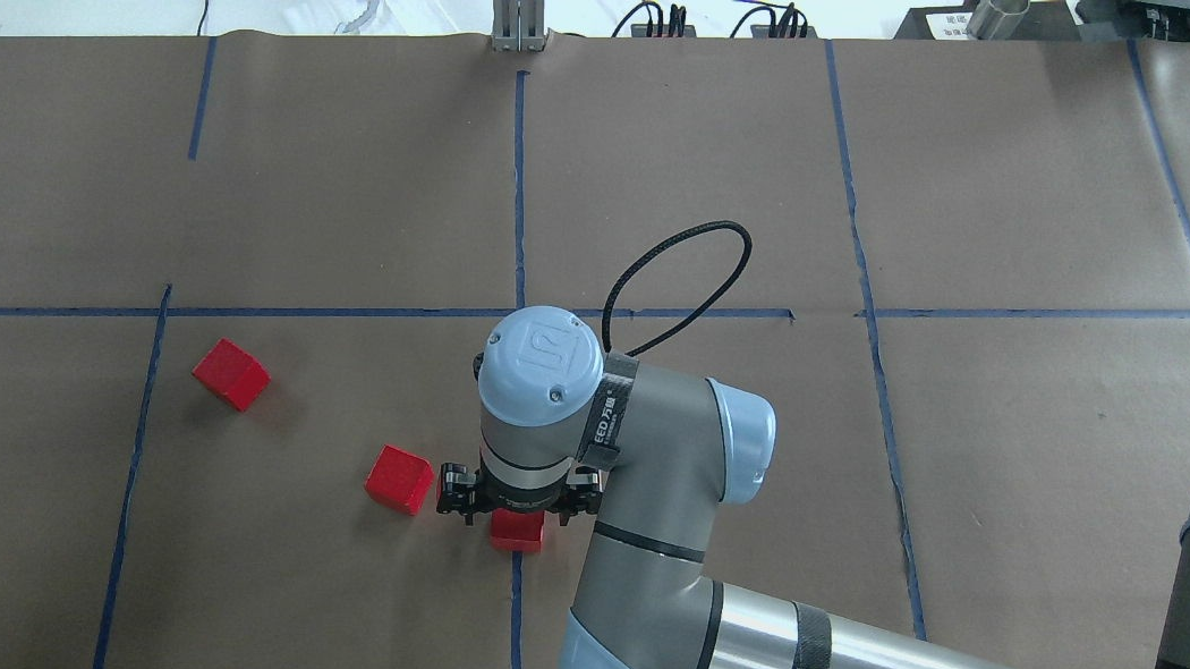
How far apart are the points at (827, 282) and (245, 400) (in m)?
0.667
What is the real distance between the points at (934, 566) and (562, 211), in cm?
55.9
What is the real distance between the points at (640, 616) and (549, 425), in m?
0.131
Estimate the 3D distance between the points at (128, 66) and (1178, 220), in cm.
130.8
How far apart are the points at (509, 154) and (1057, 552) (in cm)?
74.6
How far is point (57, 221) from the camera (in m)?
0.935
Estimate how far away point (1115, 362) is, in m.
0.886
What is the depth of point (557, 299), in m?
0.902
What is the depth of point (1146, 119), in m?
0.996
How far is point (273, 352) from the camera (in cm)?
88.0
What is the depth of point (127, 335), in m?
0.888
